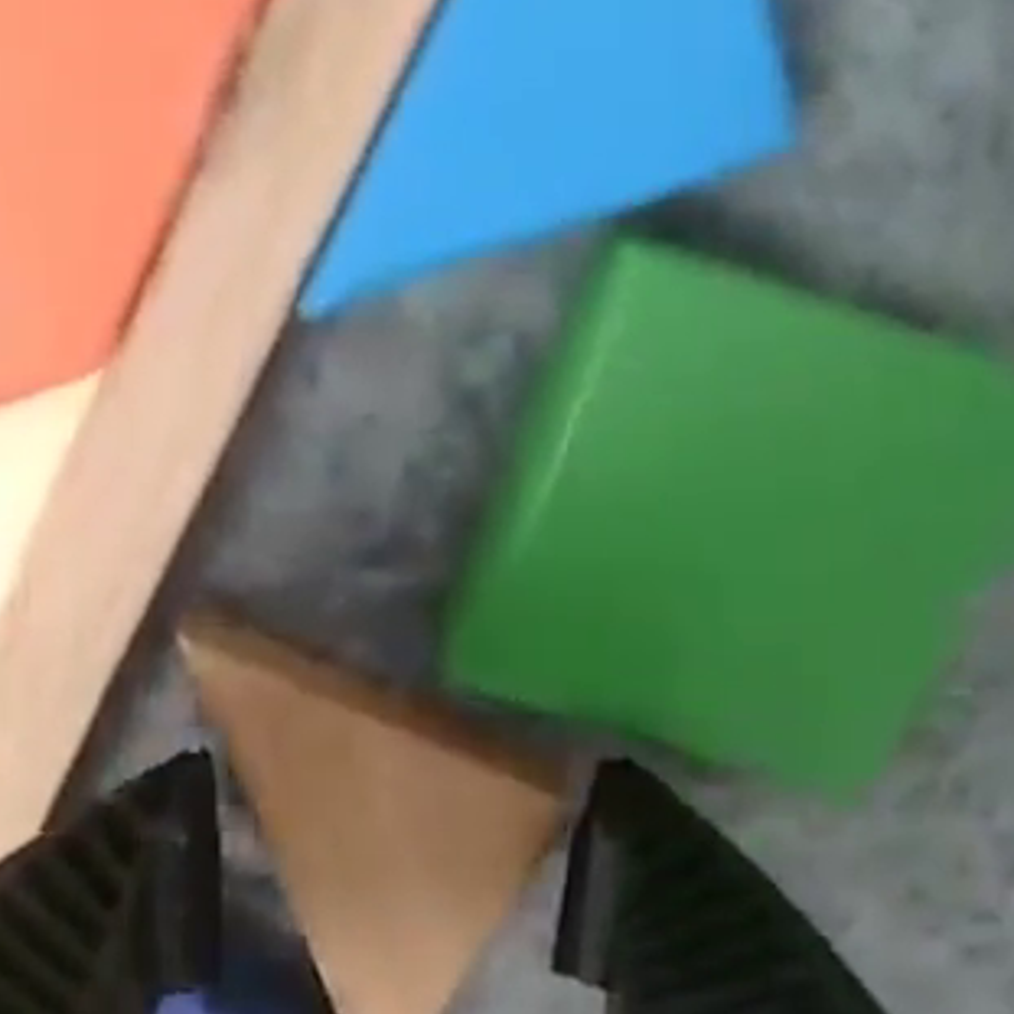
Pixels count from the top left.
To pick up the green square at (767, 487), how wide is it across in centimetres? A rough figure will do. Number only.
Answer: 3
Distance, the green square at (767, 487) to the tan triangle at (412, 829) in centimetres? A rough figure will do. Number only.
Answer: 4
